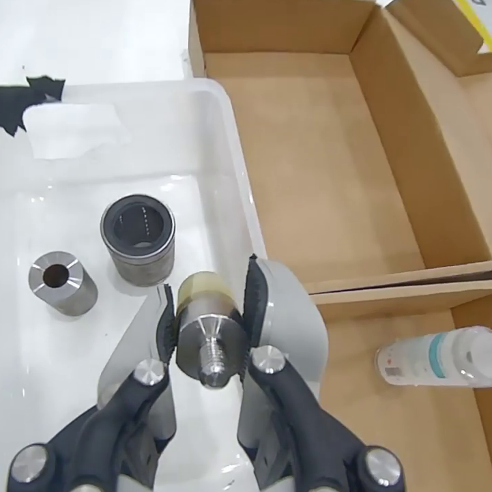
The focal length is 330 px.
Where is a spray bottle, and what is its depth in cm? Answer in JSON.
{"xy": [469, 355], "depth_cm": 19.7}
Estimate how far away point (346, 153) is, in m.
0.354
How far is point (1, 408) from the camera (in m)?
0.245
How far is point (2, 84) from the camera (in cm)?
33.4
